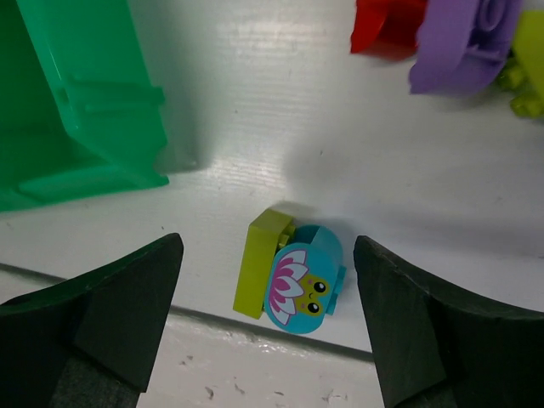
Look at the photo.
### With a horizontal ruler's zero at the left edge of the photo, which has the smaller reading, the yellow-green brick at pixel (268, 263) or the red brick at pixel (387, 21)?
the yellow-green brick

### If you pan a magnifier downward starting at the photo's top edge, which of the purple brick at pixel (463, 38) or the yellow-green brick at pixel (268, 263) does it pass over first?
the purple brick

### Suppose the yellow-green brick at pixel (268, 263) gets carried past the purple brick at pixel (463, 38) to its far side. Would it go left or right across the image?
right

